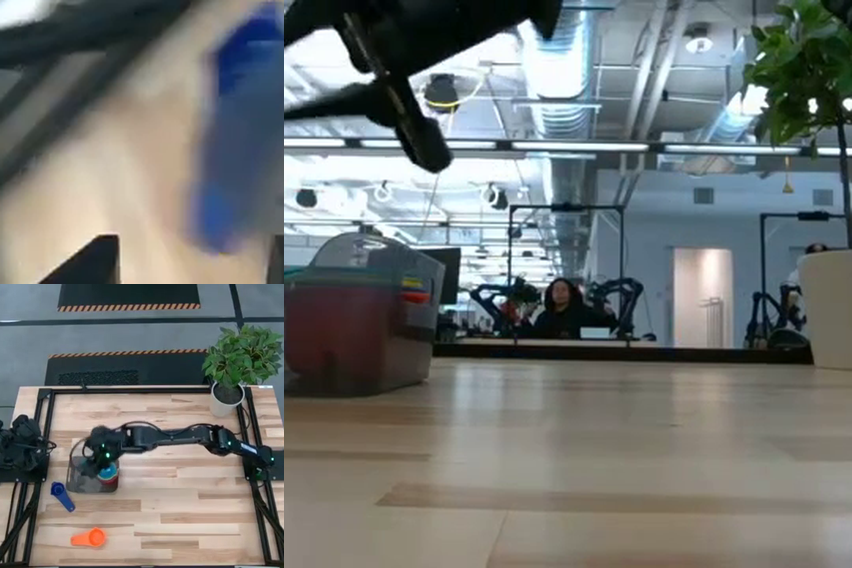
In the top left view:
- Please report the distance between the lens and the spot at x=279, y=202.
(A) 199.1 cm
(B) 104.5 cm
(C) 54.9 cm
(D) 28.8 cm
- D
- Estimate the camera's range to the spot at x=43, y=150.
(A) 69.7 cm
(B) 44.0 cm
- B
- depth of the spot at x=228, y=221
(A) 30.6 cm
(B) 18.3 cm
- A
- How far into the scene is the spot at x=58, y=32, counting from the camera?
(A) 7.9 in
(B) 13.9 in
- B
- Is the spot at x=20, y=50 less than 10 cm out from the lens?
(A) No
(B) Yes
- A
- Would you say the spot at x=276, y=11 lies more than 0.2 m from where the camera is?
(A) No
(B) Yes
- B
